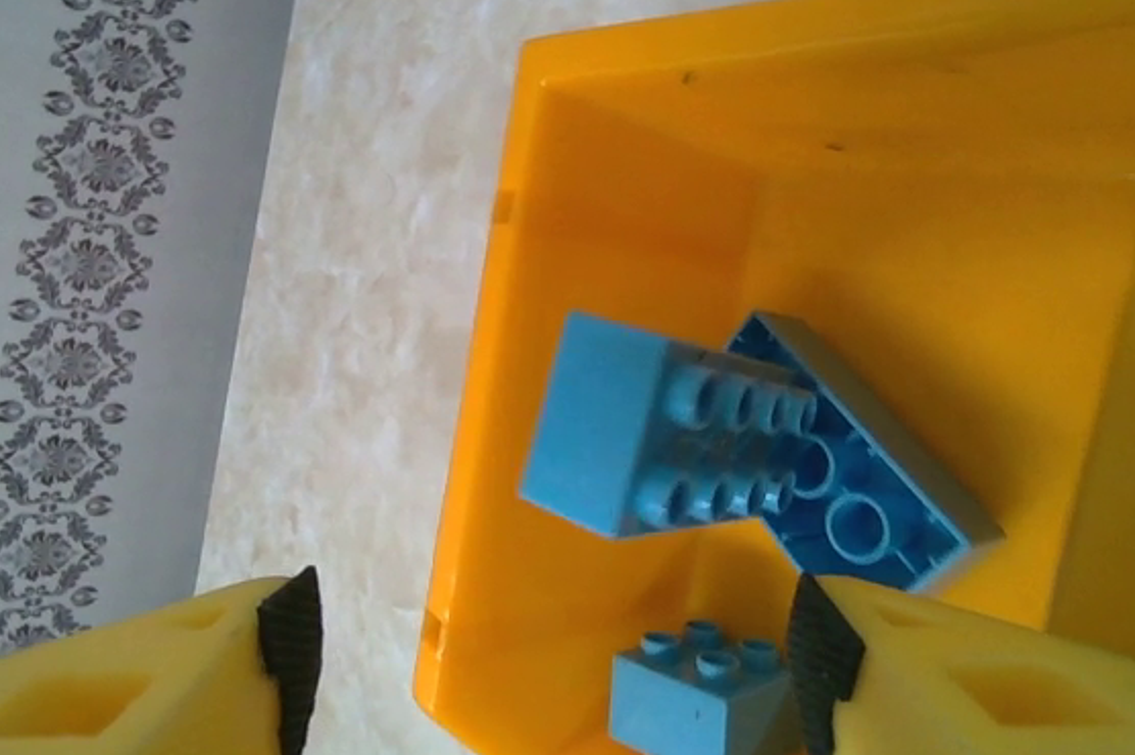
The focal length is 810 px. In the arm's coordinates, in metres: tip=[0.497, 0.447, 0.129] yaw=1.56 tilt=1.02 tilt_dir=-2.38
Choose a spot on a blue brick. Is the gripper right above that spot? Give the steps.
Blue brick: at (658, 427)
Spot straight below the gripper: (909, 562)
Gap right in the picture: about -0.015 m
Gap up in the picture: about 0.024 m
Picture right, in the arm's axes = (cos(yaw), sin(yaw)) = (cos(1.56), sin(1.56)) = (0.011, 1.000)
Picture up, in the arm's axes = (-sin(yaw), cos(yaw)) = (-1.000, 0.011)
Move = gap right * picture right + gap up * picture up = -0.015 * (0.011, 1.000) + 0.024 * (-1.000, 0.011) = (-0.024, -0.015) m
Goal = tip + move = (0.497, 0.447) + (-0.024, -0.015) = (0.473, 0.432) m
Distance to move = sqrt((-0.024)^2 + (-0.015)^2) = 0.028 m
Lined up (within 0.02 m)? 0.028 >= 0.02, so no
